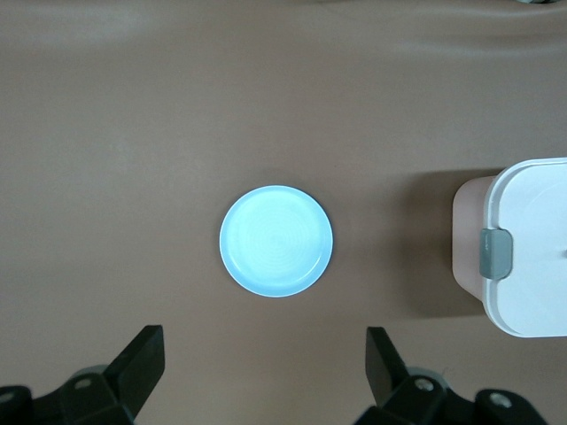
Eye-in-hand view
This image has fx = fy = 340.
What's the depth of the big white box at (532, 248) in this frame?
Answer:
439 mm
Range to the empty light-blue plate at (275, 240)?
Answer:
577 mm
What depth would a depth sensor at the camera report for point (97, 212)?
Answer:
568 mm
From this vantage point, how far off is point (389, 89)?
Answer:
565 mm
